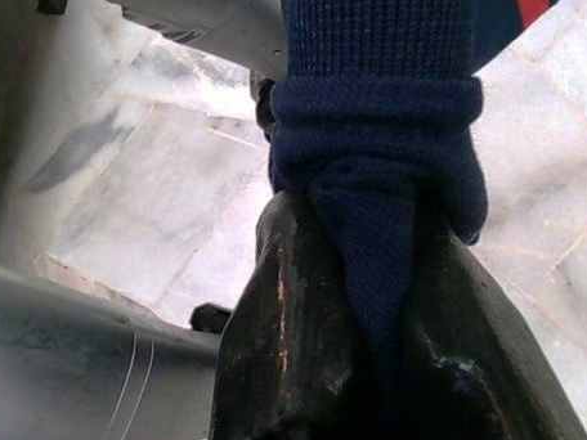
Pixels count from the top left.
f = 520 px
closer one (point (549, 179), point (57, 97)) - Point (549, 179).
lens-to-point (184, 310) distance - 80.9 centimetres.
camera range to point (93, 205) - 88.2 centimetres.
